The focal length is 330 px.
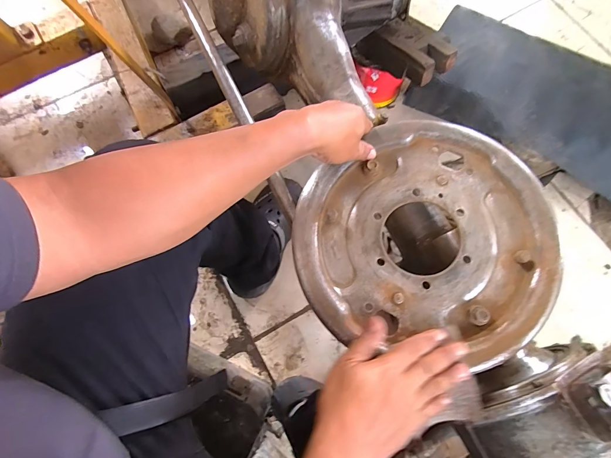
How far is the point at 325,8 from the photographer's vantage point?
0.482 meters

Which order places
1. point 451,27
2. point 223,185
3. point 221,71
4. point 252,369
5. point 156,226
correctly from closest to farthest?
point 156,226 → point 223,185 → point 221,71 → point 252,369 → point 451,27

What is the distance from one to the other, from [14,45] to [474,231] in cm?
91.4

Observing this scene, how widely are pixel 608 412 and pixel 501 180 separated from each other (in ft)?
0.822

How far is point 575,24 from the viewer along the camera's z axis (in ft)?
3.000

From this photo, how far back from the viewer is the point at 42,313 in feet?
0.954

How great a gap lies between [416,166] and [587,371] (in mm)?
282

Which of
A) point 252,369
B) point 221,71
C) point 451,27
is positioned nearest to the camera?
point 221,71

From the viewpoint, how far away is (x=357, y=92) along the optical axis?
481 mm

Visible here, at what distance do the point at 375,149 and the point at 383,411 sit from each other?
0.970ft

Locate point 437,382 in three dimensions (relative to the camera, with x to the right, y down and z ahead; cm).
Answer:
(13.4, 15.6, 33.1)

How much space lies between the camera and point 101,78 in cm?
87.3

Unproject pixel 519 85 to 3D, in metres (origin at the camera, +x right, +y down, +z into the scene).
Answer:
(0.465, -0.313, 0.711)

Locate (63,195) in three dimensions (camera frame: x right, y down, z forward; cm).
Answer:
(-17.0, -2.3, 22.9)

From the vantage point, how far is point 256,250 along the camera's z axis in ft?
1.902

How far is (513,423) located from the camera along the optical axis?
336mm

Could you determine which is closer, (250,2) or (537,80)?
(250,2)

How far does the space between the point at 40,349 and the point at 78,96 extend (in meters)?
0.792

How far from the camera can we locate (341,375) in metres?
0.307

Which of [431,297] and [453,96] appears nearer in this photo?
[431,297]

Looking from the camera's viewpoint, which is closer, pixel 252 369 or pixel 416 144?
pixel 416 144

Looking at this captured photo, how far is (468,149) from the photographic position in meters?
0.411

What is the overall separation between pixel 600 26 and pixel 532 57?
0.393 metres
